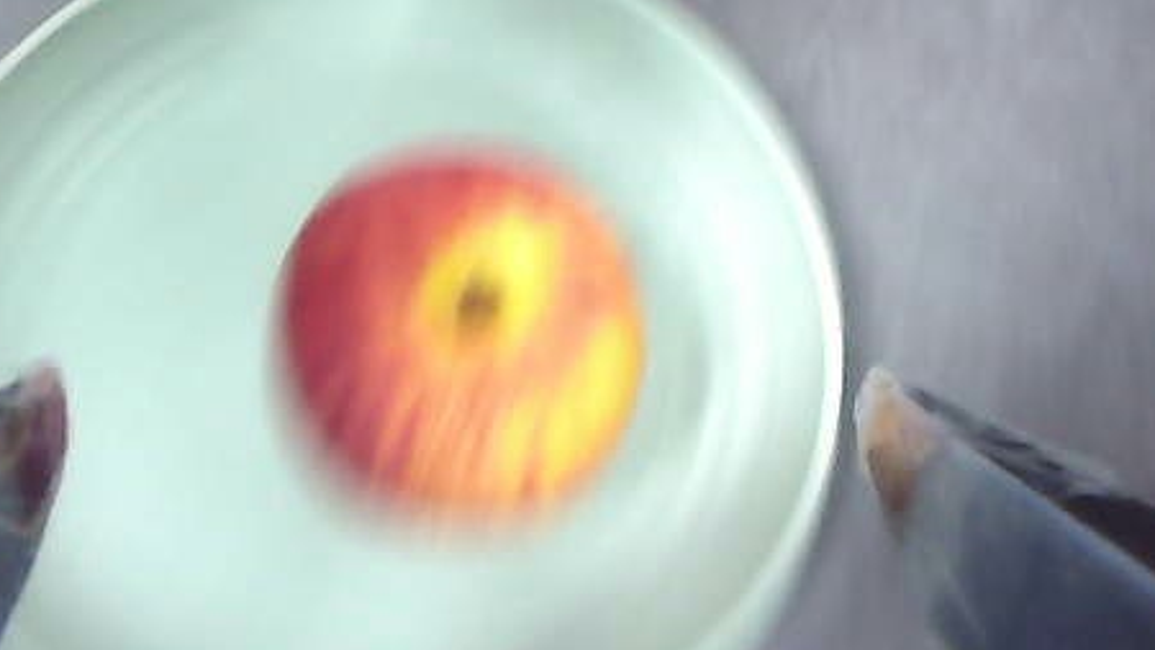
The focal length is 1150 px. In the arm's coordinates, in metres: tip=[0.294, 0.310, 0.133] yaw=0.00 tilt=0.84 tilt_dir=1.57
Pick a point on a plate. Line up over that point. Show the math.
Plate: pixel (227, 633)
Where the gripper would land: (461, 513)
Error right in the image ≈ -0.047 m
Error up in the image ≈ -0.015 m
Image right, in the arm's axes = (cos(yaw), sin(yaw)) = (cos(0.00), sin(0.00)) = (1.000, 0.000)
Image up, in the arm's axes = (-sin(yaw), cos(yaw)) = (0.000, 1.000)
Move = error right * image right + error up * image up = -0.047 * (1.000, 0.000) + (-0.015) * (0.000, 1.000) = (-0.047, -0.015) m
New position = tip + move = (0.294, 0.310) + (-0.047, -0.015) = (0.247, 0.295) m
Distance to move = sqrt((-0.047)^2 + (-0.015)^2) = 0.049 m
Lined up before moving (within 0.02 m)? 0.049 >= 0.02, so no
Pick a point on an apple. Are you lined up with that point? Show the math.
Apple: pixel (460, 299)
Where the gripper would land: (461, 513)
Error right in the image ≈ -0.001 m
Error up in the image ≈ 0.032 m
Image right, in the arm's axes = (cos(yaw), sin(yaw)) = (cos(0.00), sin(0.00)) = (1.000, 0.000)
Image up, in the arm's axes = (-sin(yaw), cos(yaw)) = (0.000, 1.000)
Move = error right * image right + error up * image up = -0.001 * (1.000, 0.000) + 0.032 * (0.000, 1.000) = (-0.001, 0.032) m
New position = tip + move = (0.294, 0.310) + (-0.001, 0.032) = (0.293, 0.342) m
Distance to move = sqrt((-0.001)^2 + 0.032^2) = 0.032 m
Lined up (within 0.02 m)? 0.032 >= 0.02, so no
